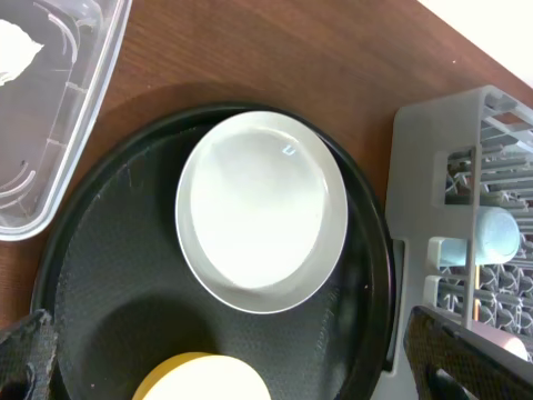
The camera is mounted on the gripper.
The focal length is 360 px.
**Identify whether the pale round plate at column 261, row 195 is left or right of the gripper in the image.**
Right

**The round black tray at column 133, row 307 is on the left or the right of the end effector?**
Left

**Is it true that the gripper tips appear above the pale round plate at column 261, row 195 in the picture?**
No

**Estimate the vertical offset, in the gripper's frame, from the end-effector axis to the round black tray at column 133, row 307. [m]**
Down by 0.136 m

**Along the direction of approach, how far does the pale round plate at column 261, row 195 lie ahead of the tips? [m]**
0.252 m

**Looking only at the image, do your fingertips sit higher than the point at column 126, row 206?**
No

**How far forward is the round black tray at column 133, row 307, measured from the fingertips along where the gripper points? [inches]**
6.1 in

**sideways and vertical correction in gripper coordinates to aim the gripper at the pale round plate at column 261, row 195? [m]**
Right by 0.026 m and down by 0.079 m

